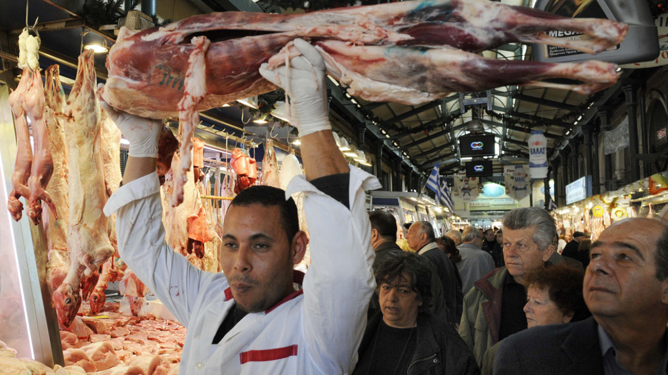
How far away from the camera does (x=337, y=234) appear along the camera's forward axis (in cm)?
121

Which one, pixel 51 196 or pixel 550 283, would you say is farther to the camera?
pixel 51 196

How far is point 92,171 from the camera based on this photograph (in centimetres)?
298

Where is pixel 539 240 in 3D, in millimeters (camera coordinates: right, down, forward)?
(1198, 312, 2881)

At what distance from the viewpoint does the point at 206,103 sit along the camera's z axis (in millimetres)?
1675

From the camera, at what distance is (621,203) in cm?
980

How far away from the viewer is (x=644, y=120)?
12766 millimetres

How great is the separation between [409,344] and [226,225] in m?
1.29

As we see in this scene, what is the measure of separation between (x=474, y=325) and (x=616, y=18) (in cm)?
231

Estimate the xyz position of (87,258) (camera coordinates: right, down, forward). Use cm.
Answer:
(-141, 40, 283)

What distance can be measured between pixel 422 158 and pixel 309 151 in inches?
1199

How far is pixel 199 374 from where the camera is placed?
146cm

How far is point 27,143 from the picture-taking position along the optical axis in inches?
120

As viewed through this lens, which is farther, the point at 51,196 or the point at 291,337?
the point at 51,196

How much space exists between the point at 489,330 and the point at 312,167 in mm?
1959

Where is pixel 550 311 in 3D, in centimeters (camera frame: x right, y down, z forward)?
(100, 57, 229)

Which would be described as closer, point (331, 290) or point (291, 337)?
point (331, 290)

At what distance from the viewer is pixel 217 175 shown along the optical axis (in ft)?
18.8

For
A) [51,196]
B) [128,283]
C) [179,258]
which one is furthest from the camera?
[128,283]

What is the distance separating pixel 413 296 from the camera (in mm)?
2537

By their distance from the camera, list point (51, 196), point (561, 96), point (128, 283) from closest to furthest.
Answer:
point (51, 196), point (128, 283), point (561, 96)

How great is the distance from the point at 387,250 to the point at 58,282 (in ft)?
7.58

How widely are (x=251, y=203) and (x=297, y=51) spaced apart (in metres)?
0.48
